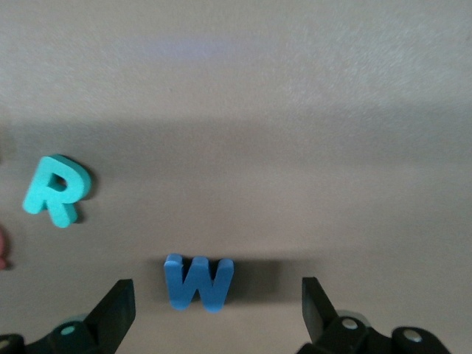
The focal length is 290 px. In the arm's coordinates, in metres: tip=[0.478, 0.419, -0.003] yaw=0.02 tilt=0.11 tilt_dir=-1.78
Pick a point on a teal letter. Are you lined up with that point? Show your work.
Teal letter: pixel (46, 193)
Spot straight below the gripper: (218, 282)
Error right in the image ≈ -0.086 m
Error up in the image ≈ 0.056 m
Image right, in the arm's axes = (cos(yaw), sin(yaw)) = (cos(0.02), sin(0.02)) = (1.000, 0.020)
Image up, in the arm's axes = (-sin(yaw), cos(yaw)) = (-0.020, 1.000)
Move = error right · image right + error up · image up = -0.086 · (1.000, 0.020) + 0.056 · (-0.020, 1.000) = (-0.087, 0.054) m
New position = tip + move = (0.478, 0.419) + (-0.087, 0.054) = (0.391, 0.473) m
Distance to move = √((-0.087)² + 0.054²) = 0.102 m
Lined up (within 0.02 m)? 0.102 ≥ 0.02, so no
